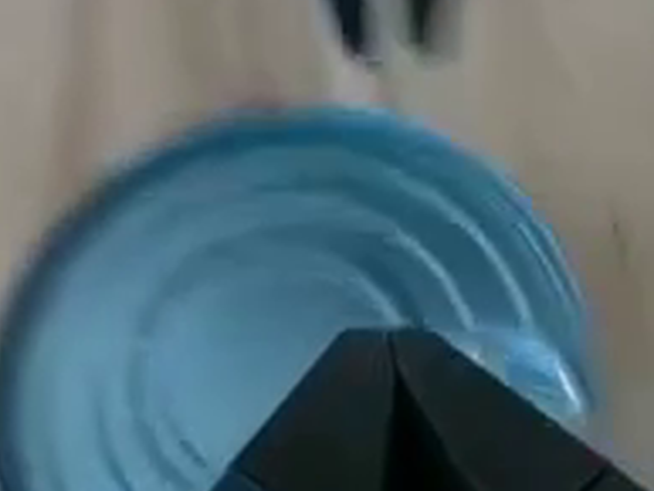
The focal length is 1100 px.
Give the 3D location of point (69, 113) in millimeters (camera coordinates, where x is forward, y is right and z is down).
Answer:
(221, -52, -27)

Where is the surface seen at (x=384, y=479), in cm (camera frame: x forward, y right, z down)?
(7.5, 0.4, 1.6)

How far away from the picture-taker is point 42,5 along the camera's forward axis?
0.774 feet

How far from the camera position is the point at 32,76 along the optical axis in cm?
22.6

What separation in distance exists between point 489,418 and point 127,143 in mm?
145

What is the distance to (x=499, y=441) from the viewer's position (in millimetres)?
80

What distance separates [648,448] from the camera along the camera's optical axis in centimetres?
17.6

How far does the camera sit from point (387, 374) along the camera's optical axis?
0.307ft

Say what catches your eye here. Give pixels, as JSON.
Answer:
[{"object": "lid", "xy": [289, 370]}]

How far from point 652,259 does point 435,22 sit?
8.1 centimetres

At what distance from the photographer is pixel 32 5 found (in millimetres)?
236

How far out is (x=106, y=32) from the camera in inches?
9.05

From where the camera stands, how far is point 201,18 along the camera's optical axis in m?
0.229

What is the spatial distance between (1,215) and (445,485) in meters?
0.151
